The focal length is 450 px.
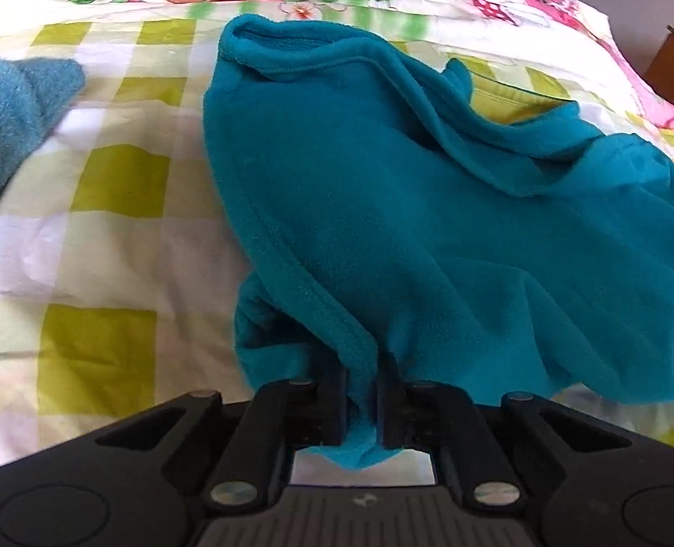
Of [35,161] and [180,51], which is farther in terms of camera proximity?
[180,51]

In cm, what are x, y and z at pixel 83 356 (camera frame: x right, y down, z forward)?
(-11.0, 3.7, 16.9)

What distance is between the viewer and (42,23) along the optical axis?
33.1cm

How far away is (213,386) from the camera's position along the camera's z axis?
181 mm

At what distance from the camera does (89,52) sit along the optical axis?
317mm

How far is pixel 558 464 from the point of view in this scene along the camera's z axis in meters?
0.065

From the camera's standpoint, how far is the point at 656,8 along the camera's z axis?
154.2cm

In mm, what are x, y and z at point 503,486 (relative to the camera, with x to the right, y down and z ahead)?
(26, 34, 61)

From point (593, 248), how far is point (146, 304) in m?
0.252

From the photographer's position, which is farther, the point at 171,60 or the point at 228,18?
the point at 228,18

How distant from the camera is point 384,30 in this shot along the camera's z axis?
1.490ft

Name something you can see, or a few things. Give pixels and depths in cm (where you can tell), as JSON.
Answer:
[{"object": "teal fleece garment", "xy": [421, 224]}, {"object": "checked bedspread", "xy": [109, 200], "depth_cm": 22.3}]

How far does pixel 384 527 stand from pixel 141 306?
0.560ft

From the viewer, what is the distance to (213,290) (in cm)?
21.0

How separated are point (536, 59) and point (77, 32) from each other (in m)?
0.558

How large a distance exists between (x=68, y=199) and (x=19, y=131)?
0.053 metres

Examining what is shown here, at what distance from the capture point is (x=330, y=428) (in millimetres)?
96

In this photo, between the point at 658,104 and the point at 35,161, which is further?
the point at 658,104
